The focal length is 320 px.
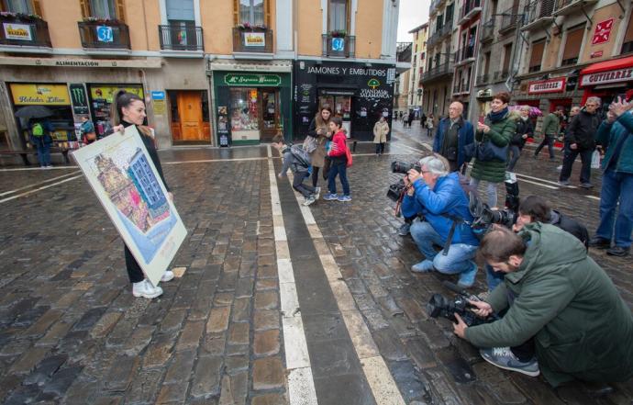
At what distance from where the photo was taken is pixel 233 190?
7234 millimetres

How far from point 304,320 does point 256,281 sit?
84 centimetres

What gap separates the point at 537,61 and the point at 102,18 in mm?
22974

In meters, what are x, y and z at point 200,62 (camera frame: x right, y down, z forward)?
(-5.68, -6.83, 15.89)

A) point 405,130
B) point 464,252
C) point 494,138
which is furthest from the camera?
point 405,130

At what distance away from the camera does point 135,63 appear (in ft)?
48.8

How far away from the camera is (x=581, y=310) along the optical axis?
1771 millimetres

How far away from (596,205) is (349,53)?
47.2ft

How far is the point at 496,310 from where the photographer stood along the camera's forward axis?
7.54 ft

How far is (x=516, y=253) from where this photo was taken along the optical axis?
6.14 feet

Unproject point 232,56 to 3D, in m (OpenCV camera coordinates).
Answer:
(-4.18, -7.26, 16.16)

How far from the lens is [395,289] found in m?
3.20

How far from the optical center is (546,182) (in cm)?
810

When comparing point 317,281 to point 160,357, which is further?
point 317,281

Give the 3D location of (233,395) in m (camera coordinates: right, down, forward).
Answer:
(-0.51, 1.19, 2.01)

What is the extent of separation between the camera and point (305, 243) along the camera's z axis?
4309 millimetres

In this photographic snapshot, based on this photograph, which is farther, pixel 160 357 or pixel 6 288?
pixel 6 288

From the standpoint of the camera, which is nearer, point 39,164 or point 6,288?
point 6,288

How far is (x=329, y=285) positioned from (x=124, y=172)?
7.02 feet

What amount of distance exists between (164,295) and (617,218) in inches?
207

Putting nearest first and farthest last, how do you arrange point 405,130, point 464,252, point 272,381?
1. point 272,381
2. point 464,252
3. point 405,130

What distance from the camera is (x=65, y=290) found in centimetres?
323

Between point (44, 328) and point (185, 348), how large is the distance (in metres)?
1.28
